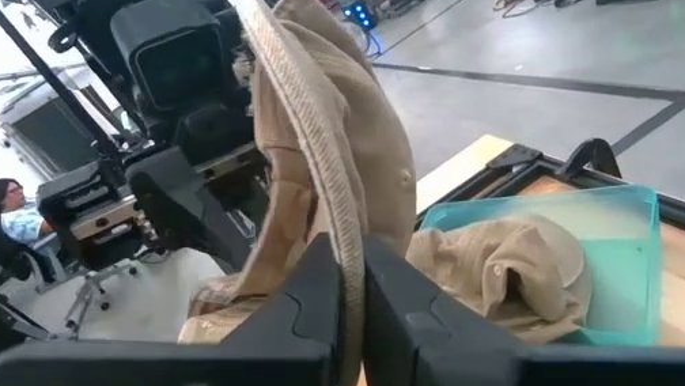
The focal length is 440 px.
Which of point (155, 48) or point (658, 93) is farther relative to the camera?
point (658, 93)

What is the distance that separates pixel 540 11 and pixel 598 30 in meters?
0.896

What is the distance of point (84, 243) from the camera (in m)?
0.230

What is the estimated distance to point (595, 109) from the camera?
7.441 ft

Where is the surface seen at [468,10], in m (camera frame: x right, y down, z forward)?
(1.307, -1.919, 4.711)

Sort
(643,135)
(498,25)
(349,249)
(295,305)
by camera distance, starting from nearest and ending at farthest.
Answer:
1. (295,305)
2. (349,249)
3. (643,135)
4. (498,25)

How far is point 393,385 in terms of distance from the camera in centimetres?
7.7

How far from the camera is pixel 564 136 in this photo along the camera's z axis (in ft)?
7.311

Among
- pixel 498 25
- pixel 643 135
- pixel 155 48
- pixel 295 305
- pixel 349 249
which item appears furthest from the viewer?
pixel 498 25

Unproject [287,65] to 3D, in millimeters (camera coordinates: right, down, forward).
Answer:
(-12, -28, 97)

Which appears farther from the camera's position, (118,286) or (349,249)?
(118,286)

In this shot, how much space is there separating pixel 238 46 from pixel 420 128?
9.749ft

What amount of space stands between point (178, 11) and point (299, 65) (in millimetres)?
152

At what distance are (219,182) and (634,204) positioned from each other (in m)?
0.433

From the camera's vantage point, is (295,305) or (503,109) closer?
(295,305)

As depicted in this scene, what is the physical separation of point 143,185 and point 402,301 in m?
0.174

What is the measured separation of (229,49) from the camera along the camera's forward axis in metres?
0.237

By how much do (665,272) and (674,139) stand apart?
5.646 ft

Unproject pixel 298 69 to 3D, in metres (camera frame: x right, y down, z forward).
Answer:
(-0.010, -0.028, 0.098)

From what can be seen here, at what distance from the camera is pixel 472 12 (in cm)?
461.4

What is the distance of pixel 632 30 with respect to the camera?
8.885ft

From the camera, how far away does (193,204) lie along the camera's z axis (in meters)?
0.203

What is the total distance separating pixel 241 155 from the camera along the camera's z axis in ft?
0.807
